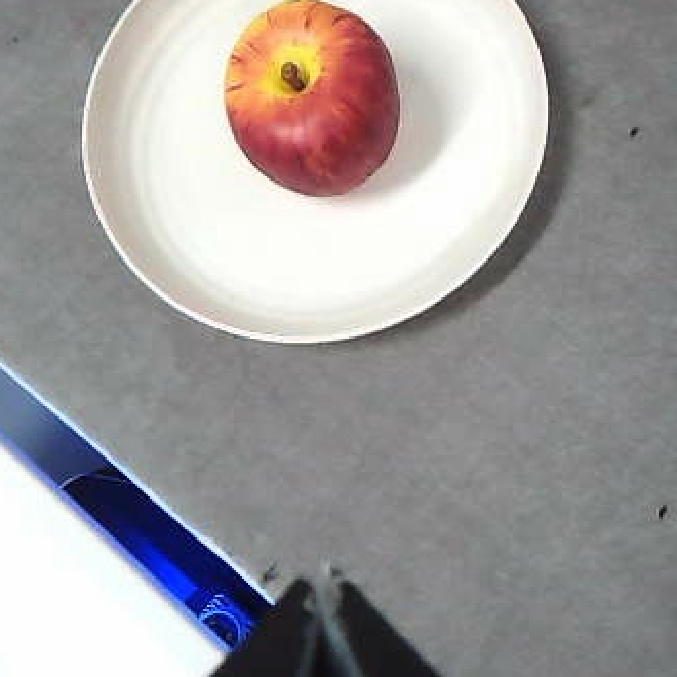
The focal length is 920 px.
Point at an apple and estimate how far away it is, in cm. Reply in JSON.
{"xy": [308, 72], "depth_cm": 36.0}
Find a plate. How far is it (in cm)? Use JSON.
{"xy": [271, 263], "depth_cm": 40.7}
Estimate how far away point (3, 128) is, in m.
0.440
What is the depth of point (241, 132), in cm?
37.1
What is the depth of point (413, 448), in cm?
39.0
